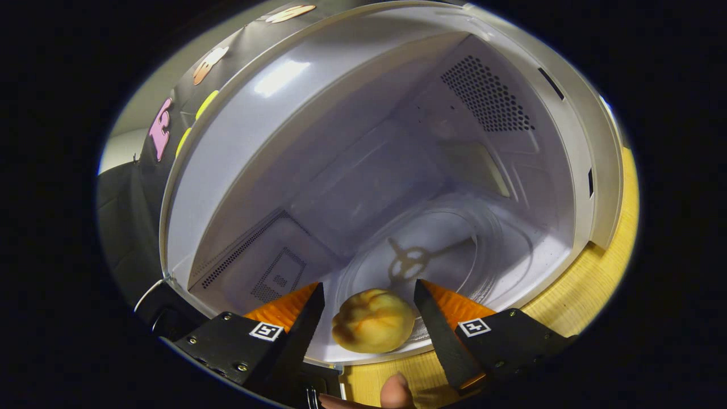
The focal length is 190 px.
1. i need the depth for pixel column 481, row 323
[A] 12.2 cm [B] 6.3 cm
B
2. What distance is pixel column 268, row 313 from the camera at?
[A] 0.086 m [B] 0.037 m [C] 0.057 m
A
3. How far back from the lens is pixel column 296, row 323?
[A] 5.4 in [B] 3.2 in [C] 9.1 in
B
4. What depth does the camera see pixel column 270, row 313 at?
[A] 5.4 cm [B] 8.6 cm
B
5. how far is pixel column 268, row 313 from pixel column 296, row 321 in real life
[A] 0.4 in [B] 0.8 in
B
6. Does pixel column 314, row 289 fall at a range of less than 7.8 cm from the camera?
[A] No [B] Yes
A
